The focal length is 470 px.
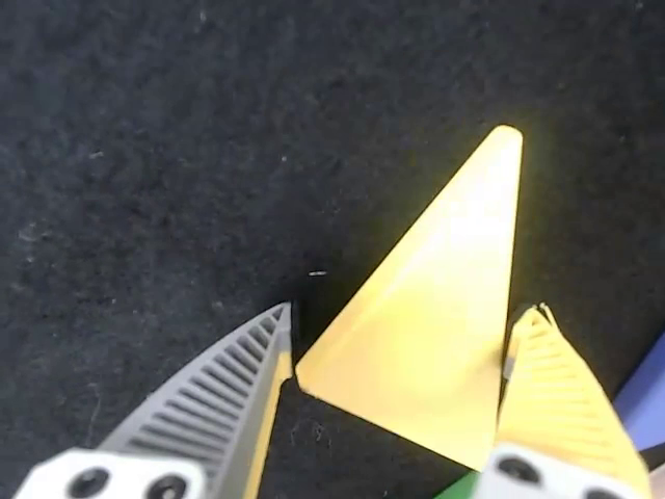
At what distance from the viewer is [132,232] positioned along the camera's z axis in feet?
0.34

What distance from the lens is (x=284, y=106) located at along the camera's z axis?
9.0cm

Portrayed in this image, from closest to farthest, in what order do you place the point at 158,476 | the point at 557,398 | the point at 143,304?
the point at 158,476, the point at 557,398, the point at 143,304

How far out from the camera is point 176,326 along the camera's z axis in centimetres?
11.4

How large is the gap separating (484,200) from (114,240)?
0.258 feet

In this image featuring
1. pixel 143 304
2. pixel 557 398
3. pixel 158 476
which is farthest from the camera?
pixel 143 304

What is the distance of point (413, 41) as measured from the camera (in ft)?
0.28

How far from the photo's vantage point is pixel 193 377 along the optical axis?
0.10m

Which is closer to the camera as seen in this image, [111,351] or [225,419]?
[225,419]

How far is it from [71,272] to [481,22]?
9.9 centimetres

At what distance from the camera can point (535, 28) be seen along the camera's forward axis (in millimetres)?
83

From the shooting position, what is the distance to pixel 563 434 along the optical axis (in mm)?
83

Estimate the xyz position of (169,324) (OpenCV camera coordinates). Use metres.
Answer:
(-0.036, 0.019, 0.113)

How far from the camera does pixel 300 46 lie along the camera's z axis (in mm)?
85

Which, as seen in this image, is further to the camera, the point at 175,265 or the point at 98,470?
the point at 175,265

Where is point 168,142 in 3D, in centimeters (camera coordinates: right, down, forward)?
(-3.0, -2.0, 9.3)

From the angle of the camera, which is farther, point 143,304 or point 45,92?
point 143,304

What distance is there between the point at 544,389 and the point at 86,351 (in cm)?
10.5

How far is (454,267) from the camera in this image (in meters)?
0.10

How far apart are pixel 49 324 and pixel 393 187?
8.7 cm

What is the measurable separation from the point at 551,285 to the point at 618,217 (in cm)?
2.0

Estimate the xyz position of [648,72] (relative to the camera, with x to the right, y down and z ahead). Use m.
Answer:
(0.060, -0.031, 0.086)

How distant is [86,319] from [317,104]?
0.07 m
